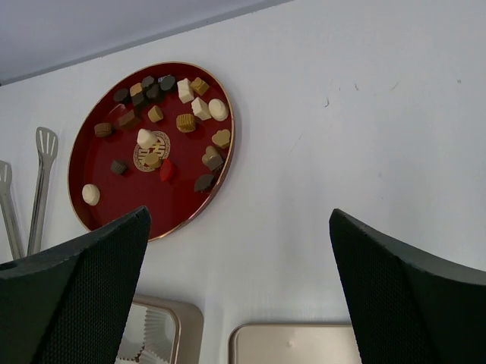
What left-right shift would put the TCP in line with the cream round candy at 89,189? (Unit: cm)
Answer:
Approximately 24.8 centimetres left.
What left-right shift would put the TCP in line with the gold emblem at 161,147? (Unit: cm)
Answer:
Approximately 12.9 centimetres left.
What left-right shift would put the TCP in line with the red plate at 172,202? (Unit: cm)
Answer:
Approximately 10.1 centimetres left.
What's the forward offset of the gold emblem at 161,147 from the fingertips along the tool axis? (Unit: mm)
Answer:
260 millimetres forward.
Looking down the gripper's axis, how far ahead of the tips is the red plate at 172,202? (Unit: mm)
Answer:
Approximately 169 millimetres.
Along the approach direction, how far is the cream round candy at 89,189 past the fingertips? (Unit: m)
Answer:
Approx. 0.213 metres.
